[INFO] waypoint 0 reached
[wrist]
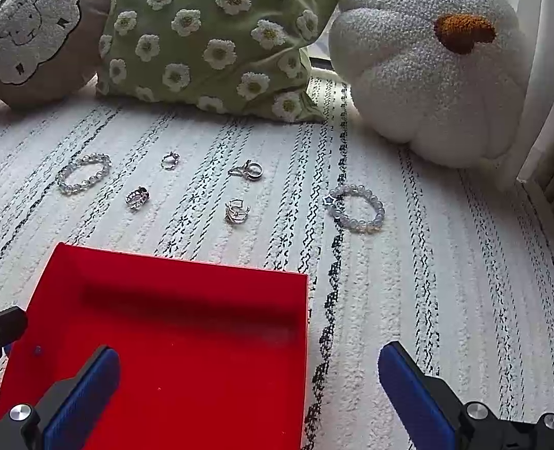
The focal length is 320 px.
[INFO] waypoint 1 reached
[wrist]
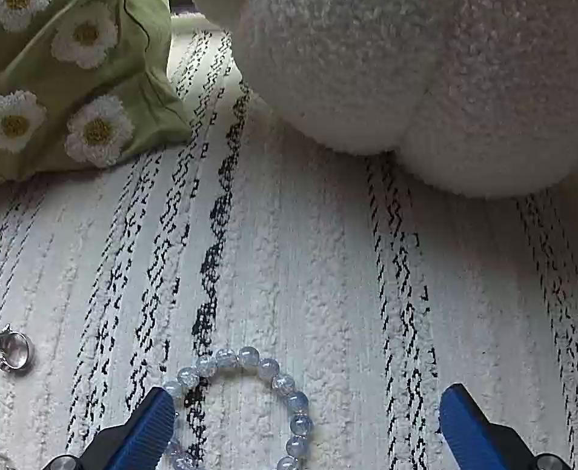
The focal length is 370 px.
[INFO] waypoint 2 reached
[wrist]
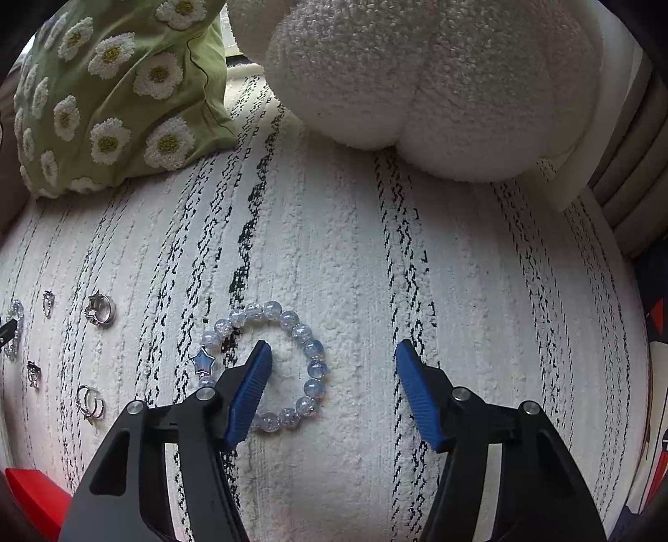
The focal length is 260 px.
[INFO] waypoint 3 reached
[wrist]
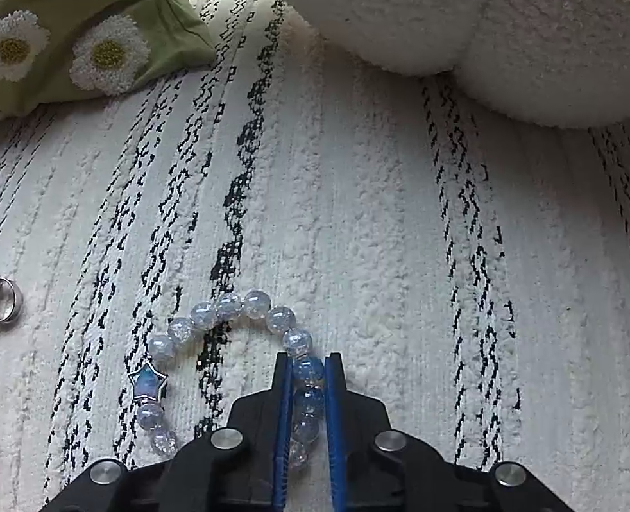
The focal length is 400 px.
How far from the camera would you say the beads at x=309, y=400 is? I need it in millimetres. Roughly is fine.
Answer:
about 124 mm
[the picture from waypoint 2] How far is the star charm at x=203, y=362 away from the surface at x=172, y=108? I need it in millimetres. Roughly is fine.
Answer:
about 203 mm
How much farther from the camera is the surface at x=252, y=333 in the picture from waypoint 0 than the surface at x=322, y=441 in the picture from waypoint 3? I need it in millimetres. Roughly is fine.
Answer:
123 mm
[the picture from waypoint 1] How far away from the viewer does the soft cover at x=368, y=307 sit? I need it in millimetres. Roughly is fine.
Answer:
about 176 mm
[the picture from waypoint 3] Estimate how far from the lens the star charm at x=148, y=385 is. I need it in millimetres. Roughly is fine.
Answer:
about 125 mm
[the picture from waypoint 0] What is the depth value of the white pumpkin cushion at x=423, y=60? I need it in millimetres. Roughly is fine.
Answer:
about 334 mm
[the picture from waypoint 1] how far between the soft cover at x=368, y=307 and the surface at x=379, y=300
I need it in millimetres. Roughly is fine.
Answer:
about 7 mm
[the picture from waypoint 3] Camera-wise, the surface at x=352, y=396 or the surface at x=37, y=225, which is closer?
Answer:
the surface at x=352, y=396
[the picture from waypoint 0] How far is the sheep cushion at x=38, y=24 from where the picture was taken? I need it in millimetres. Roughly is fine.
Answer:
about 362 mm
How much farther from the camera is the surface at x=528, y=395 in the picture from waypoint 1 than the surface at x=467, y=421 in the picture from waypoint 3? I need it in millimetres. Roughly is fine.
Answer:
29 mm
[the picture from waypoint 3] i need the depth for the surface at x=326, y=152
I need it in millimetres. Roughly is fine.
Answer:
about 172 mm
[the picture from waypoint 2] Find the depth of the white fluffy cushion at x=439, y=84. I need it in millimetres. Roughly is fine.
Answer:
about 95 mm
